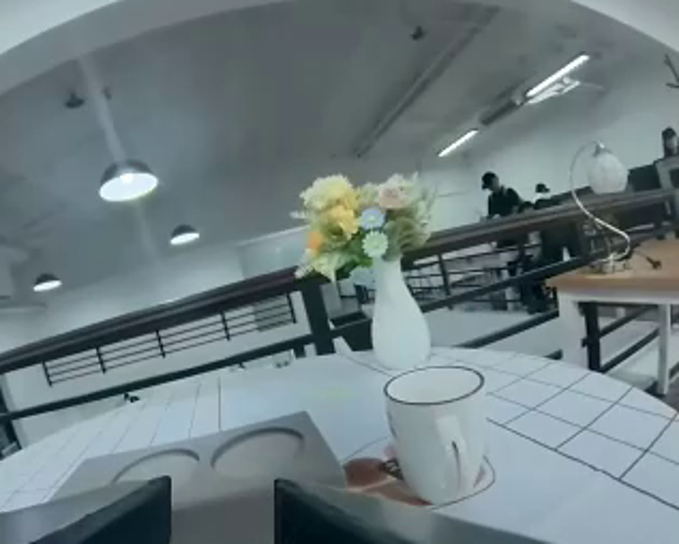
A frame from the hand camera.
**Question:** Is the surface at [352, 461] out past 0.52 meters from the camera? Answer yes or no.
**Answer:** no

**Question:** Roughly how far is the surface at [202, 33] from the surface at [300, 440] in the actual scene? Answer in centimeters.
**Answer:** Around 338.7 centimeters, point to point.

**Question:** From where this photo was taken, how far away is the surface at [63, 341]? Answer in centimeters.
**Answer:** I'd estimate 75.2 centimeters.

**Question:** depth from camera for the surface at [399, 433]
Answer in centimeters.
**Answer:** It's 23.9 centimeters away.

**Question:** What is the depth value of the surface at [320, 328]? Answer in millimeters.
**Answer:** Around 1022 millimeters.

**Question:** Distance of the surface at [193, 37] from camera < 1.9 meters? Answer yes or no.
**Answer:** no

